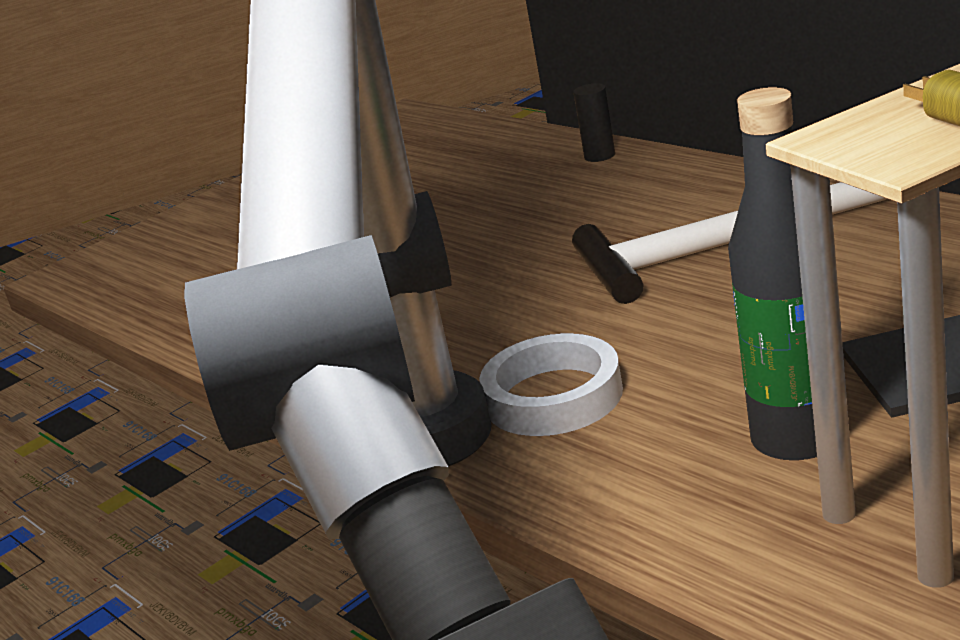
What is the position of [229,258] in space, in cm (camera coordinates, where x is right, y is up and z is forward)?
(-24.3, 6.0, 132.9)

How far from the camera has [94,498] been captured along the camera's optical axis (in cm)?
256.4

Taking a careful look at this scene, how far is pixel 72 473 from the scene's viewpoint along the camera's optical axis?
266.1 cm

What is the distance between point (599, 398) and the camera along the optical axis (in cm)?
94.3

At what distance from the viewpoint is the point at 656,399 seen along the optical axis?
0.957 metres

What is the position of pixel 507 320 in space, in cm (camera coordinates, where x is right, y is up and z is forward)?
(2.2, 0.0, 110.5)

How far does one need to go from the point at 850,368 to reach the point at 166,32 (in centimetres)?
316.8

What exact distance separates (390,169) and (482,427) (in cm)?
20.7

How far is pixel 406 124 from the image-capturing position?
1581mm

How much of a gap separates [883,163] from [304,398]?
1.055 feet

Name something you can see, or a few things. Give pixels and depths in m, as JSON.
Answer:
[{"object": "bottle", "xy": [770, 287], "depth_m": 0.809}]

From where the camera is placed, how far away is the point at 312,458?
0.477 m

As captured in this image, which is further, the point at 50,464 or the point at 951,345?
the point at 50,464

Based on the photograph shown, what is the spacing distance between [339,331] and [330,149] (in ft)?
0.336

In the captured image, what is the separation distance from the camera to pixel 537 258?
1.197 metres

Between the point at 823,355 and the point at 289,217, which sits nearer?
the point at 289,217

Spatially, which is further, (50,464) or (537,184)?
(50,464)

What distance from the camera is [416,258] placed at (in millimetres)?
870
